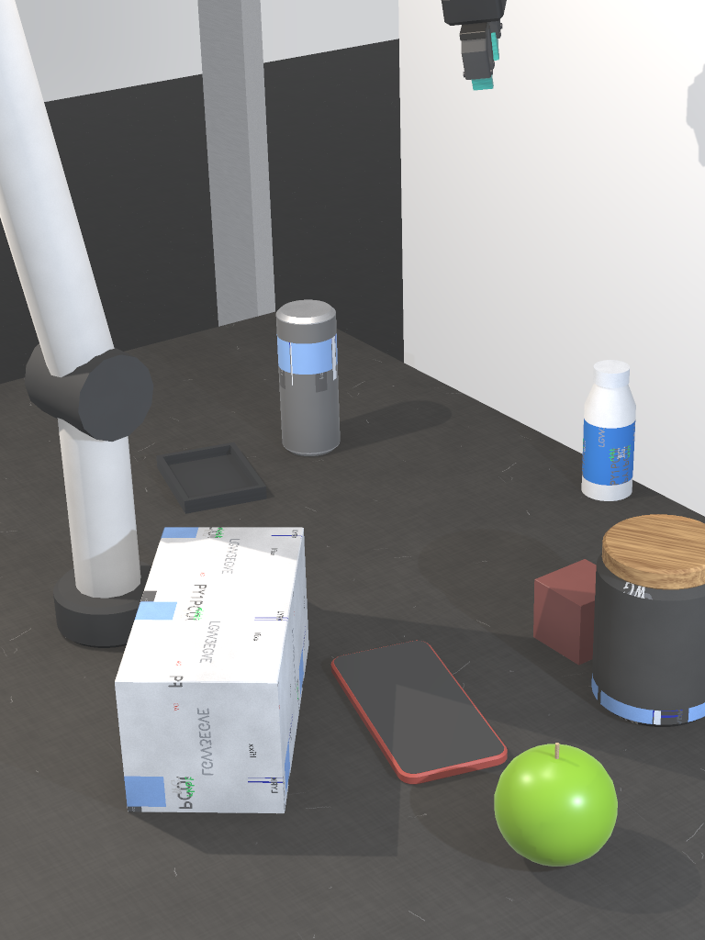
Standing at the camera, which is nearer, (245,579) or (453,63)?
(245,579)

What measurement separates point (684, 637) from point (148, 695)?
353 mm

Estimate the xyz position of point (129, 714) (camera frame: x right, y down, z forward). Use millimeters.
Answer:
(-138, 152, 1090)

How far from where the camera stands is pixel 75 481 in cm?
126.3

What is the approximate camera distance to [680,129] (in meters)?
1.590

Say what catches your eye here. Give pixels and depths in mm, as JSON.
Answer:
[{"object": "phone", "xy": [418, 712], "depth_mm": 1202}, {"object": "bottle", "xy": [609, 433], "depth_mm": 1469}]

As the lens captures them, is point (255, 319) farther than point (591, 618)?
Yes

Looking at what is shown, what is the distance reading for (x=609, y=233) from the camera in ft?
5.610

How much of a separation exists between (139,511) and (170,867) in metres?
0.483

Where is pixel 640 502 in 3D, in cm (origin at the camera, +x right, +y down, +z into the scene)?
(24.5, 2.8, 149.3)

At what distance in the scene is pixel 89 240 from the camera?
4594mm

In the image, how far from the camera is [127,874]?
1068 mm

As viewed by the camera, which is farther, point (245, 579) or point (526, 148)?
point (526, 148)

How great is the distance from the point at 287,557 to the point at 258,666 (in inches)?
5.54

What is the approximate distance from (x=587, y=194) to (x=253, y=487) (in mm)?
474

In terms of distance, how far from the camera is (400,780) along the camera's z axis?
1.146 m

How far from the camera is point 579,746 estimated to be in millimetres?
1175

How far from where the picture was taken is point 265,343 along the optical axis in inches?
72.57
